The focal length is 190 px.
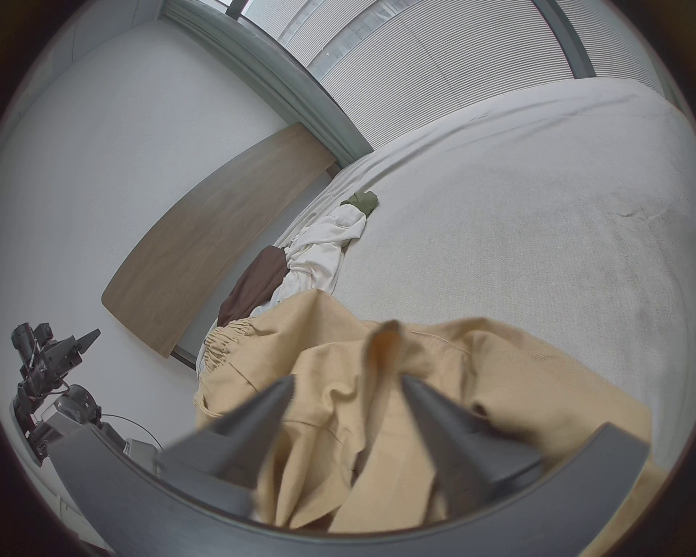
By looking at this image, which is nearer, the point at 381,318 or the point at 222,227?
the point at 381,318

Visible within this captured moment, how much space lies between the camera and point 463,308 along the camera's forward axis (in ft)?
0.444

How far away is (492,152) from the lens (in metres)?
0.229

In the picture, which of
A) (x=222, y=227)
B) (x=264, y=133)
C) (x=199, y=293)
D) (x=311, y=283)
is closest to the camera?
(x=311, y=283)

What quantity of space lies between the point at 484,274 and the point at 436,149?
0.419 meters

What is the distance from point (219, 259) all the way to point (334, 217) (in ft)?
2.127

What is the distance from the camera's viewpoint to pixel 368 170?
0.673m

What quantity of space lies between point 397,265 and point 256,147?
3.649 ft

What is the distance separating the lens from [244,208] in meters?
0.812

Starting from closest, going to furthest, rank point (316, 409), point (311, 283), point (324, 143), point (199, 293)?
point (316, 409) → point (311, 283) → point (199, 293) → point (324, 143)

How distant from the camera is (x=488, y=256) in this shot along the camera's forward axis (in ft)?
0.475

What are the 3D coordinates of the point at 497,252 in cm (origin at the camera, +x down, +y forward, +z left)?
(-2.4, 14.0, -13.5)

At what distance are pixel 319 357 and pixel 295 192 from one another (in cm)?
105.6

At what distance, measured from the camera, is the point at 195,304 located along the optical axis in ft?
2.131

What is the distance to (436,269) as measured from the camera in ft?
0.585

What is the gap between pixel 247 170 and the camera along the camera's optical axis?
0.821 metres

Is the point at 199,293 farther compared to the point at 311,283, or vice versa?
the point at 199,293

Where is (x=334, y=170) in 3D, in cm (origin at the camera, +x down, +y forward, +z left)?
(-77.6, 122.8, 8.7)

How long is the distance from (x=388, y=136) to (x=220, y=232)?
1100 millimetres

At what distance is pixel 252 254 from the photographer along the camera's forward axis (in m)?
0.857

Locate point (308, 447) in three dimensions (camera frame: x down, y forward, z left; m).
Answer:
(0.088, 0.077, 0.020)

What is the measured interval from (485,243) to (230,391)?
232mm

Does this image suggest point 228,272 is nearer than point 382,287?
No
